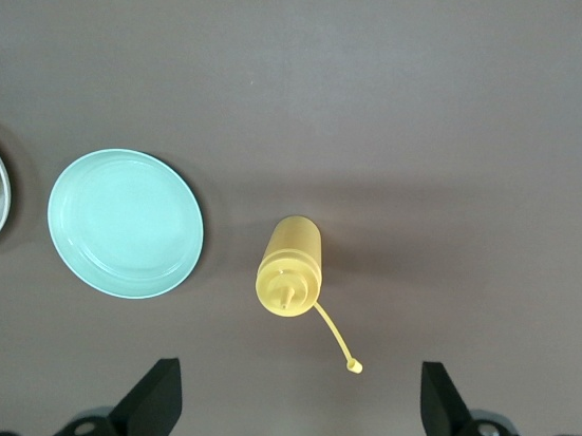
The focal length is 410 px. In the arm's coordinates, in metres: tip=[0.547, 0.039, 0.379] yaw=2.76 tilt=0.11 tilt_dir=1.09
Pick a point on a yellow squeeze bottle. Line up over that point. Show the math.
Yellow squeeze bottle: pixel (291, 269)
Where the gripper would land: (324, 201)
Error right in the image ≈ -0.029 m
Error up in the image ≈ -0.036 m
Image right, in the arm's axes = (cos(yaw), sin(yaw)) = (cos(2.76), sin(2.76)) = (-0.928, 0.372)
Image up, in the arm's axes = (-sin(yaw), cos(yaw)) = (-0.372, -0.928)
Move = error right × image right + error up × image up = -0.029 × (-0.928, 0.372) + (-0.036) × (-0.372, -0.928) = (0.040, 0.023) m
New position = tip + move = (0.547, 0.039) + (0.040, 0.023) = (0.587, 0.062) m
Distance to move = √(0.040² + 0.023²) = 0.046 m
Lined up to begin with (within 0.02 m)? 0.046 ≥ 0.02, so no
